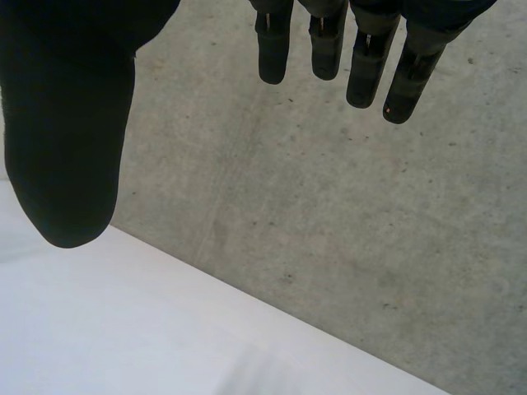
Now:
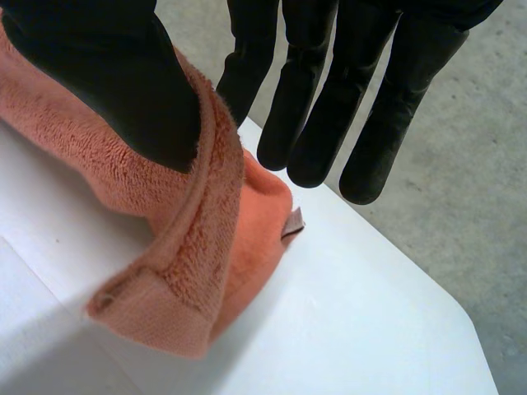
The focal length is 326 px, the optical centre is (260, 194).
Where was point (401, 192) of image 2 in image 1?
[380, 314]
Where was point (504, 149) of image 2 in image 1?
[448, 256]
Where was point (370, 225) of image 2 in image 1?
[365, 352]
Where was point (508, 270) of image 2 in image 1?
[502, 361]
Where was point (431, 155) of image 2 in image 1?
[393, 276]
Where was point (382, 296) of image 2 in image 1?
out of view
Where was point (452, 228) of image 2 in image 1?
[437, 335]
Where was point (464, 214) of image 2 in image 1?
[442, 319]
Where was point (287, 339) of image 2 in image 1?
out of view
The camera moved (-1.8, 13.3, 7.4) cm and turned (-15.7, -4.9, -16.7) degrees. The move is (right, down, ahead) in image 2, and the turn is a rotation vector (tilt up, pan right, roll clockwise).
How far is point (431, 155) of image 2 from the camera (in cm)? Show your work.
Same point in image 1: (393, 276)
Lens distortion: small
Corrected for the turn = (393, 276) rotated by (15.7, 4.9, 16.7) degrees = (403, 226)
Shift in y = 226 - 155 = 71 px
Pixels from centre = 226 - 194 = 32 px
Depth = (focal length * move down - pixels from centre * move ahead) / shift = (326 * 13.3 - 32 * 7.4) / 71 = (4335.8 - 236.8) / 71 = 4099 / 71 = 57.7 cm
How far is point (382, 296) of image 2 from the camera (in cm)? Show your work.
Same point in image 1: out of view, so can't triangulate
Depth by eye ≈ 42.0 cm
